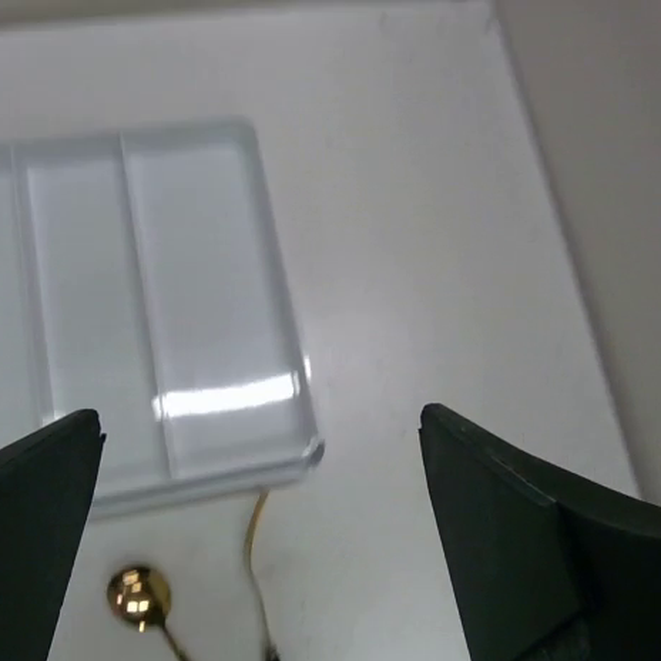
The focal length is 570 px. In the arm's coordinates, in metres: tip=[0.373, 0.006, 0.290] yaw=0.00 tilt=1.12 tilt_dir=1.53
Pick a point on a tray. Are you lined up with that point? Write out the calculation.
Tray: pixel (97, 271)
Where the gripper would land if lowered vertically: (243, 461)
Error right in the picture ≈ -0.112 m
Error up in the picture ≈ 0.141 m
Picture right, in the arm's axes = (cos(yaw), sin(yaw)) = (cos(0.00), sin(0.00)) = (1.000, 0.000)
Picture up, in the arm's axes = (-sin(yaw), cos(yaw)) = (0.000, 1.000)
Move = error right × picture right + error up × picture up = -0.112 × (1.000, 0.000) + 0.141 × (0.000, 1.000) = (-0.112, 0.141) m
Goal = tip + move = (0.373, 0.006) + (-0.112, 0.141) = (0.261, 0.147) m
Length of the move = √((-0.112)² + 0.141²) = 0.180 m
Lined up (within 0.02 m)? 0.180 ≥ 0.02, so no
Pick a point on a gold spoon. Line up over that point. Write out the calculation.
Gold spoon: pixel (138, 591)
Where the gripper would land if lowered vertically: (243, 461)
Error right in the picture ≈ -0.071 m
Error up in the picture ≈ -0.088 m
Picture right, in the arm's axes = (cos(yaw), sin(yaw)) = (cos(0.00), sin(0.00)) = (1.000, 0.000)
Picture up, in the arm's axes = (-sin(yaw), cos(yaw)) = (0.000, 1.000)
Move = error right × picture right + error up × picture up = -0.071 × (1.000, 0.000) + (-0.088) × (0.000, 1.000) = (-0.071, -0.088) m
Goal = tip + move = (0.373, 0.006) + (-0.071, -0.088) = (0.302, -0.082) m
Length of the move = √((-0.071)² + (-0.088)²) = 0.113 m
Lined up before the move (within 0.02 m)? 0.113 ≥ 0.02, so no
